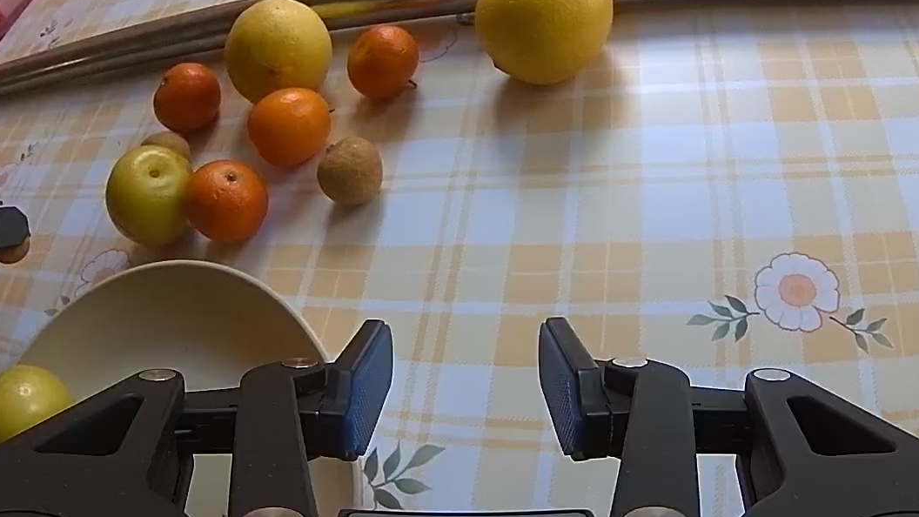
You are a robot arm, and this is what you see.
> How wide is the orange at <289, 124> where the fingers would close on it? I need it in cm.
Roughly 3.9 centimetres.
> Distance from the white plate at <207, 320> to the green apple at <144, 187>? I need it in cm.
It's about 7.0 centimetres.
> Give me the direct distance from the lemon at <546, 6> to the orange at <289, 124>. I need it in cm.
About 12.4 centimetres, straight-line.
